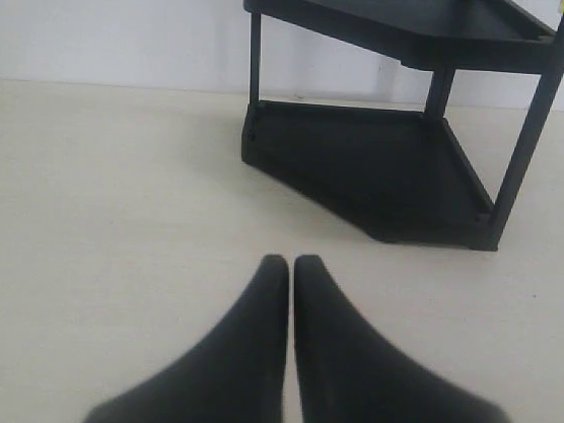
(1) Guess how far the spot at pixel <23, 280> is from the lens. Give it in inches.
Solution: It's 15.1 in away.
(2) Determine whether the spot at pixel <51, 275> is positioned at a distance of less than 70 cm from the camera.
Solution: Yes
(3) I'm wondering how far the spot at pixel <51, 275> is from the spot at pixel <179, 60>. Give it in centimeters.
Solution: Around 36.3 cm.
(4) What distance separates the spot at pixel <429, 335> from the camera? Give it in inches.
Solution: 13.9 in from the camera.
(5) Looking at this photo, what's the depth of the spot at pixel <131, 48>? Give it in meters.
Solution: I'd say 0.644 m.
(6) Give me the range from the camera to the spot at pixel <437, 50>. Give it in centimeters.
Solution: Roughly 33.3 cm from the viewpoint.
